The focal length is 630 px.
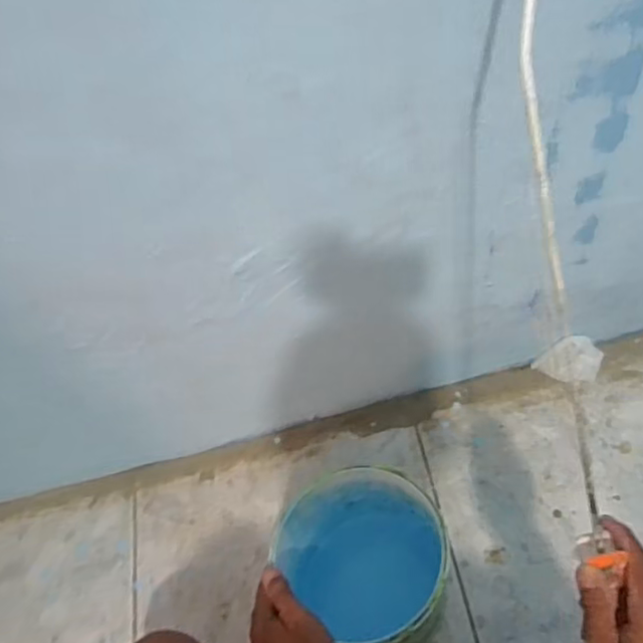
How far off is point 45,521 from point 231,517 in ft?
0.840

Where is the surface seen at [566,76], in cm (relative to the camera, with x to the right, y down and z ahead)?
(22.0, -21.9, 52.9)

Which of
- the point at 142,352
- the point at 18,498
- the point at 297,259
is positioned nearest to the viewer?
the point at 297,259

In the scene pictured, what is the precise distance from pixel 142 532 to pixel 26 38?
25.30 inches

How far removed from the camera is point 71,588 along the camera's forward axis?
877mm

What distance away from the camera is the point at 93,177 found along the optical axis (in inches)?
22.15

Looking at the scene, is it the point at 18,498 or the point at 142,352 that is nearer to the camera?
the point at 142,352

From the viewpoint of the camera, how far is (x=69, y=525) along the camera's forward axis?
3.033 ft

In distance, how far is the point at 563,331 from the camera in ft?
2.844

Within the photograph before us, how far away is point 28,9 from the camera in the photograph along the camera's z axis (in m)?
0.451

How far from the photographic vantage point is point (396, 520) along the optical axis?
2.679 feet

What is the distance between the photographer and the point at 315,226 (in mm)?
620

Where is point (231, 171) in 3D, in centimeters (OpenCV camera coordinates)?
(-7.2, -13.1, 56.4)

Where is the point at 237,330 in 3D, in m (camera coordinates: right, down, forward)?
(-0.087, 0.009, 0.735)

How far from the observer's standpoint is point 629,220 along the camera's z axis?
2.281 feet

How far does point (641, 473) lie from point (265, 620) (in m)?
0.529

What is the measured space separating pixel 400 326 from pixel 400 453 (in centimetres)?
20.6

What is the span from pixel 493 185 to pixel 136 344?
0.421 metres

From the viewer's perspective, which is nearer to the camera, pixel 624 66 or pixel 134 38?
pixel 134 38

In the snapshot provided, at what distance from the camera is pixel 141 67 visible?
1.595 ft

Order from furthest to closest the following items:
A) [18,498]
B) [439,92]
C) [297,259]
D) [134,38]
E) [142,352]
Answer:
[18,498]
[142,352]
[297,259]
[439,92]
[134,38]

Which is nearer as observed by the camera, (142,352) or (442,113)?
(442,113)

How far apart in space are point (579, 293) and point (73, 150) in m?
0.605
